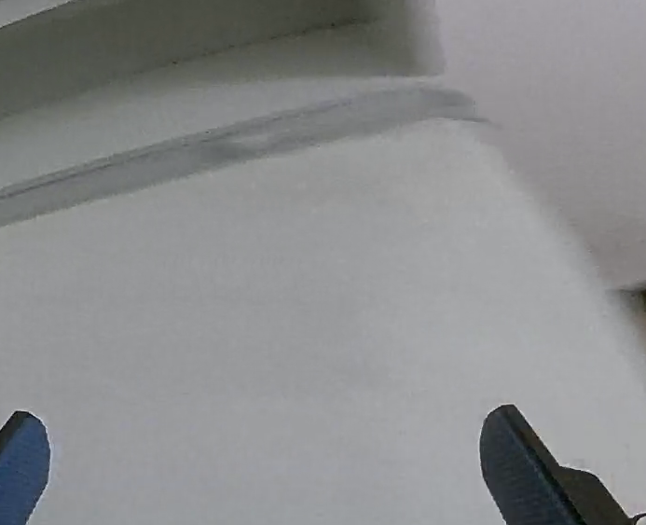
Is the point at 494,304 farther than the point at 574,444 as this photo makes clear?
Yes

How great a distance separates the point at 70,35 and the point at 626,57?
2.130ft

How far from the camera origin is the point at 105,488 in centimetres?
21.8

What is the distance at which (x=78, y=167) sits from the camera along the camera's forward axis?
1.356ft

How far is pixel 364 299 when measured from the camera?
0.275 metres

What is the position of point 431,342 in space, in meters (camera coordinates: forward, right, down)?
(0.250, 0.048, 0.035)

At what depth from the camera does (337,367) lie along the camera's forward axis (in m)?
0.249

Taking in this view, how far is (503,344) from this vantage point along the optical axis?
0.796 feet

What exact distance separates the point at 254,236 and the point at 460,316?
0.126 metres

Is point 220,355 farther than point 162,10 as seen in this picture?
No

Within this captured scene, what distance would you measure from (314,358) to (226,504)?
7.7cm

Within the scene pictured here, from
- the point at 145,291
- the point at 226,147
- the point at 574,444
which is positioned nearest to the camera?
the point at 574,444

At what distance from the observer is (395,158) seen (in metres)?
0.353

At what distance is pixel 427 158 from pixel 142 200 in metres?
0.187

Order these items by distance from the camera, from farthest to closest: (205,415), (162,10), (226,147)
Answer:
(162,10)
(226,147)
(205,415)

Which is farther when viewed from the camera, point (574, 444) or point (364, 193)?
point (364, 193)

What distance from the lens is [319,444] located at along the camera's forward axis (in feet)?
0.731

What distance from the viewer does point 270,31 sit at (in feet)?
1.709

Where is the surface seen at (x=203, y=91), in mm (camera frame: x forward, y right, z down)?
(470, -101, -147)

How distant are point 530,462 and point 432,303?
177mm

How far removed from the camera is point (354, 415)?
230mm

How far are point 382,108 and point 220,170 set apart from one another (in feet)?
0.409

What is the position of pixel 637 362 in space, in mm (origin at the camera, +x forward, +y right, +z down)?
(222, 139, 43)
